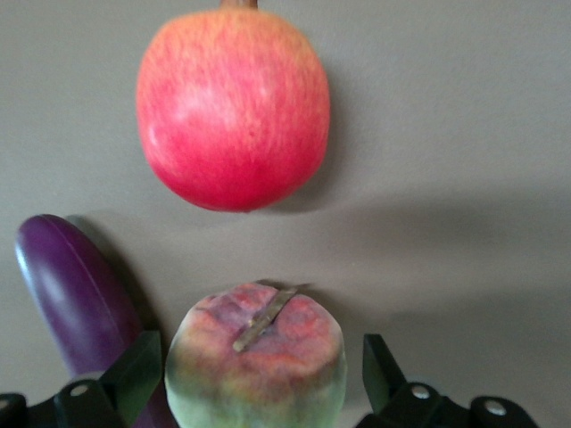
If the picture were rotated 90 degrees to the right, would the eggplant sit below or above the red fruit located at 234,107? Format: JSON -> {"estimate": "above"}
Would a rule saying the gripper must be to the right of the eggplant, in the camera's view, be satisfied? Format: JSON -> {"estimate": "yes"}
